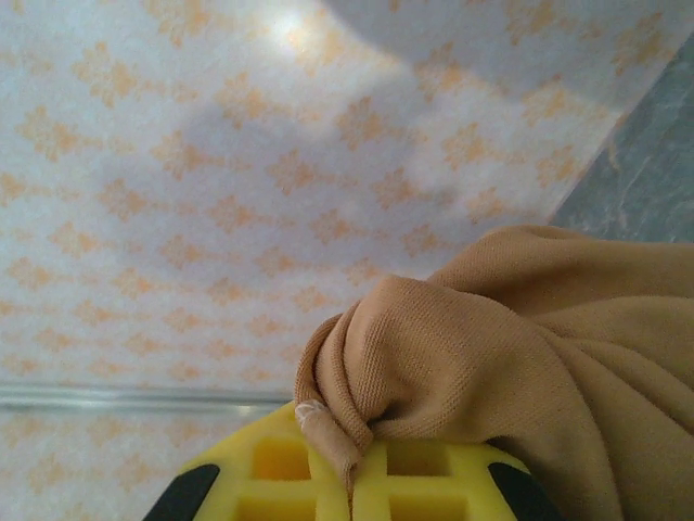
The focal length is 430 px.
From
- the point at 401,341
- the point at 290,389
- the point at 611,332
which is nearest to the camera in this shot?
the point at 401,341

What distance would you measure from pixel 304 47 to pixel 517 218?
34.3 cm

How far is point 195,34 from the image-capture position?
37.1 centimetres

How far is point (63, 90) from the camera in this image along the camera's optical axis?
0.392 m

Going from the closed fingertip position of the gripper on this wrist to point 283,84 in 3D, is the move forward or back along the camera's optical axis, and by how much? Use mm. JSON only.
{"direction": "forward", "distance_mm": 316}

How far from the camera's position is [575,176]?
0.515 metres

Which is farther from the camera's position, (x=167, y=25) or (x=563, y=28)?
(x=563, y=28)

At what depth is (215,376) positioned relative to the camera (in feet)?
2.447

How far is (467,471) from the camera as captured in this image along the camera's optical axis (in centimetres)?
6.1

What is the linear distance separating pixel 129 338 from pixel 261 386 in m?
0.251

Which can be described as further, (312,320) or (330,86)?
(312,320)

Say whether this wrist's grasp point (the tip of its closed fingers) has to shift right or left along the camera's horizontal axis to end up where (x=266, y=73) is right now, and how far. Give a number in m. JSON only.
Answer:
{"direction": "left", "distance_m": 0.081}

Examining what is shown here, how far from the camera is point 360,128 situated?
44.9 centimetres

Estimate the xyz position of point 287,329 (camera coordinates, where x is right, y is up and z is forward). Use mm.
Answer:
(-101, -115, 676)

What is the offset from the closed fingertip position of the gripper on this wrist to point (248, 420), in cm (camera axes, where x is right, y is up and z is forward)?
(-19.0, -26.7, 68.7)

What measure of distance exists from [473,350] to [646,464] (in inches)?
1.71

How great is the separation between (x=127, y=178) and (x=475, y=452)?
0.490 meters

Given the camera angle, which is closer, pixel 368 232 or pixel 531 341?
pixel 531 341

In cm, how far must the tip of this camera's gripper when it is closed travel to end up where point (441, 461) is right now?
2.8

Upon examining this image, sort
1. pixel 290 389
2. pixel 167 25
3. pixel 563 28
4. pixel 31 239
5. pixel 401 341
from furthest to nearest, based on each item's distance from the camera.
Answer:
pixel 290 389 > pixel 31 239 > pixel 563 28 > pixel 167 25 > pixel 401 341

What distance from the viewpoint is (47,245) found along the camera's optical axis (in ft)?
1.685

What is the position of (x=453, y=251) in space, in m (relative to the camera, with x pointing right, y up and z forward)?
(0.142, 0.008, 0.589)

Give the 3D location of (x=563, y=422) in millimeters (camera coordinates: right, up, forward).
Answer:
(36, -28, 71)

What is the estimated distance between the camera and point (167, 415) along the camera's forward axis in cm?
75.1

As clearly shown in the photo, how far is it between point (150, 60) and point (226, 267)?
26.9 centimetres

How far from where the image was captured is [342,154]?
469 mm
